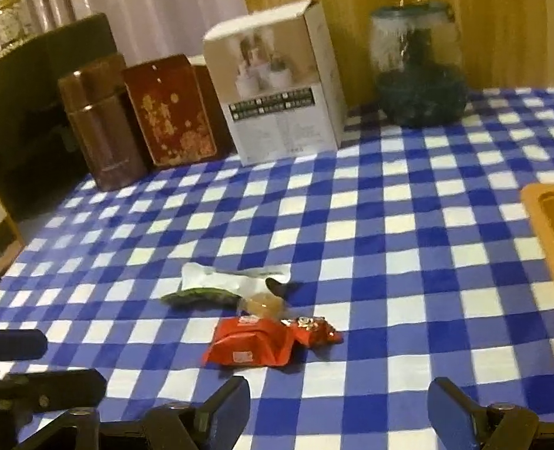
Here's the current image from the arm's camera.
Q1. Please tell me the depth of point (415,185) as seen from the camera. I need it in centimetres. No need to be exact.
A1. Roughly 43 centimetres from the viewpoint.

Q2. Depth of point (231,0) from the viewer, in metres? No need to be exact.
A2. Point (231,0) sits about 1.36 metres away.

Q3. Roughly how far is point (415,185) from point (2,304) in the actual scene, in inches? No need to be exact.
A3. Somewhere around 20 inches.

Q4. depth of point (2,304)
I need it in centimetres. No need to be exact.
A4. The depth is 47 centimetres.

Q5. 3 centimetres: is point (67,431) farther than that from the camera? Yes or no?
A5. Yes

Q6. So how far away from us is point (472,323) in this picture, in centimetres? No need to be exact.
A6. 27 centimetres from the camera.

